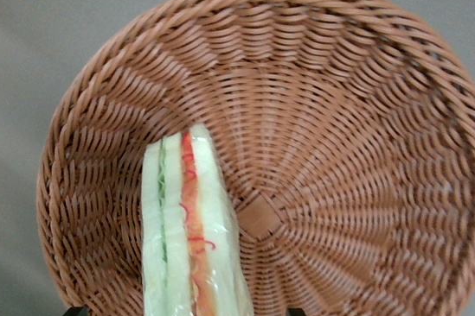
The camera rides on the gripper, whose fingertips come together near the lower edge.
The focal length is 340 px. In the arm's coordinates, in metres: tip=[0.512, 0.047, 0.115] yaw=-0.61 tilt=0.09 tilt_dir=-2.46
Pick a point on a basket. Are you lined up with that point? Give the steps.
Basket: at (349, 149)
Spot straight below the gripper: (189, 309)
Error right in the picture: about 0.108 m
Error up in the picture: about 0.069 m
Picture right, in the arm's axes = (cos(yaw), sin(yaw)) = (cos(-0.61), sin(-0.61)) = (0.820, -0.573)
Picture up, in the arm's axes = (-sin(yaw), cos(yaw)) = (0.573, 0.820)
Move = error right * picture right + error up * picture up = 0.108 * (0.820, -0.573) + 0.069 * (0.573, 0.820) = (0.128, -0.005) m
Target = tip + move = (0.512, 0.047) + (0.128, -0.005) = (0.640, 0.042) m
Distance to move = sqrt(0.128^2 + (-0.005)^2) = 0.128 m
Lined up (within 0.02 m)? 0.128 >= 0.02, so no
